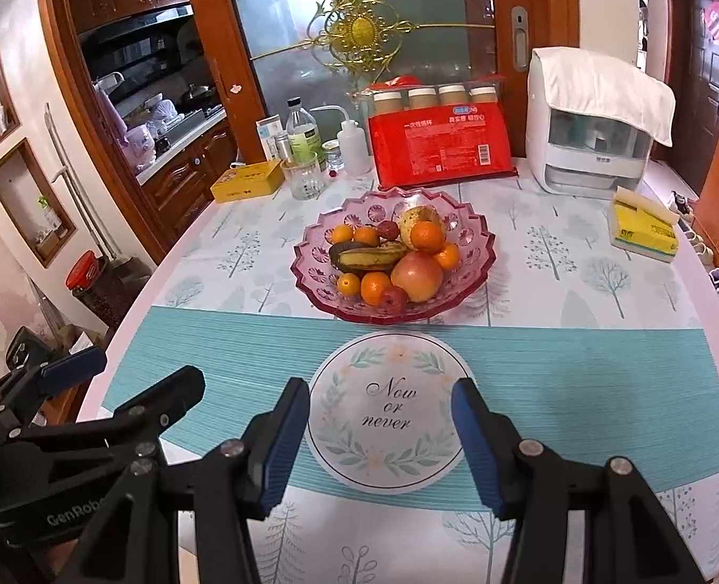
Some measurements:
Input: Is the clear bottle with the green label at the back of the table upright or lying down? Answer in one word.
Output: Upright
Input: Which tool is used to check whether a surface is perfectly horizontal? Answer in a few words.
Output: A spirit level
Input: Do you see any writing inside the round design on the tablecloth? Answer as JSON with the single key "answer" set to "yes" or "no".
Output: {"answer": "yes"}
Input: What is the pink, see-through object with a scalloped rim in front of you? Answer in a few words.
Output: A fruit bowl
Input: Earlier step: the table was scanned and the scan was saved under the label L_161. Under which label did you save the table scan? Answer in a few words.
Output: L_161
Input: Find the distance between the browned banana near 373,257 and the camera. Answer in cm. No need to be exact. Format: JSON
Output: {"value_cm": 40}
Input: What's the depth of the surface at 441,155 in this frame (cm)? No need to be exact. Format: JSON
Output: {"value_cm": 58}
